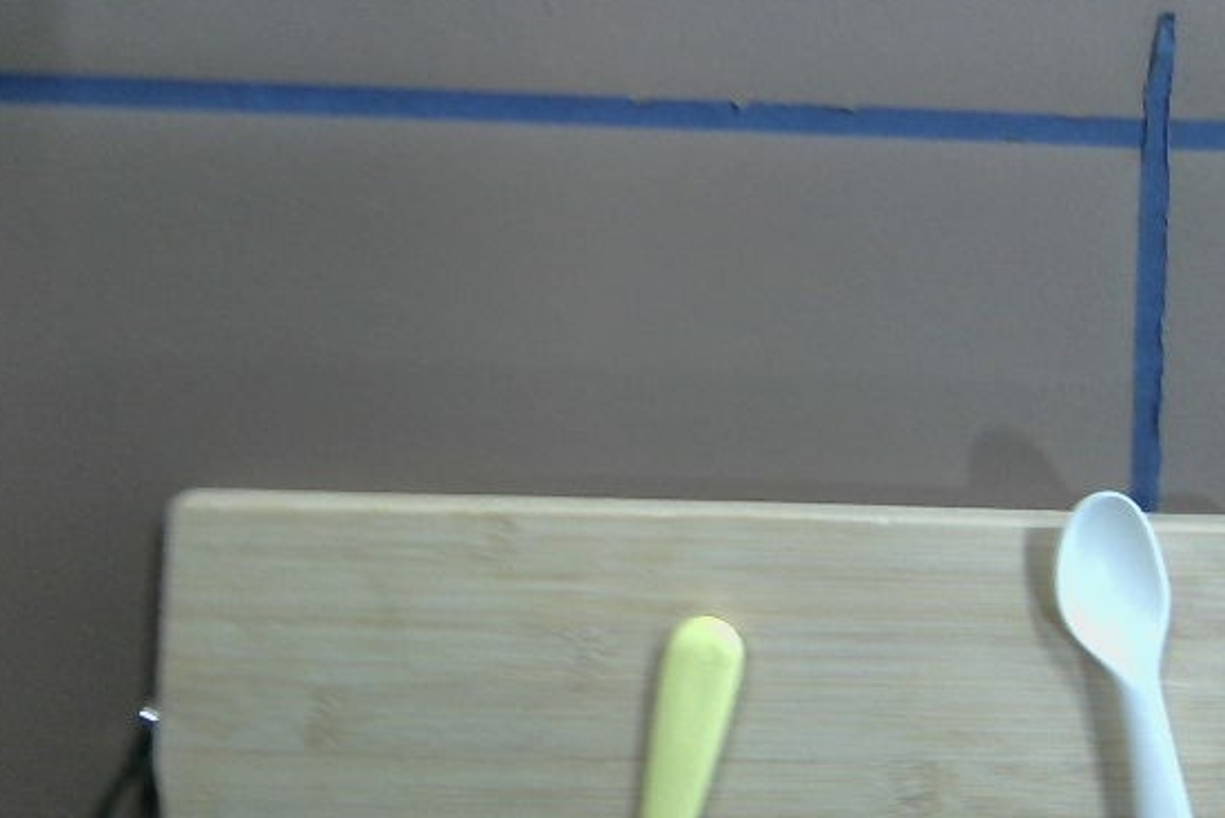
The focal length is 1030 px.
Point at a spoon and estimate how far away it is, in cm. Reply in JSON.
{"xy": [698, 683], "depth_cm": 29.5}
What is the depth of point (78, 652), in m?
0.31
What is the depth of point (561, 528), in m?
0.30
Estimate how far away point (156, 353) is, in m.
0.32
